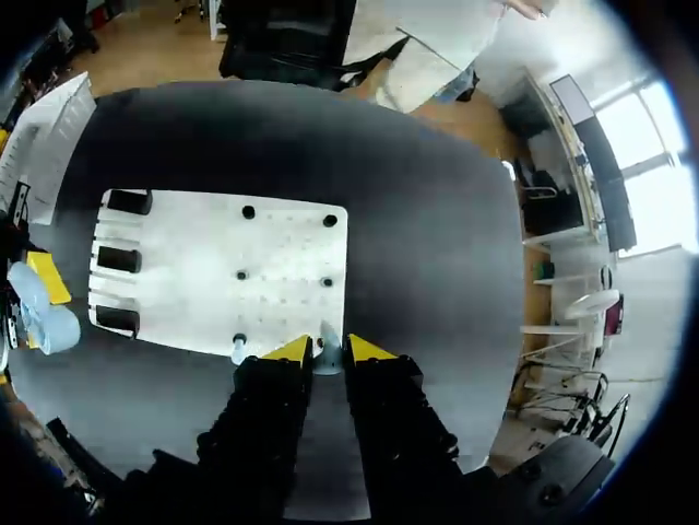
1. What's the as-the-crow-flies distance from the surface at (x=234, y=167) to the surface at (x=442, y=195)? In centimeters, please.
27.1
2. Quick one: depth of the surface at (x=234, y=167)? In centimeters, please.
22.0
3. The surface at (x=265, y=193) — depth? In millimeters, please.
226
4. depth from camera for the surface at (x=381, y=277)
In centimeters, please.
25.1
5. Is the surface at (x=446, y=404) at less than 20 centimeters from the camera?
No
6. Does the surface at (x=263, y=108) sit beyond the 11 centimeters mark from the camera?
Yes
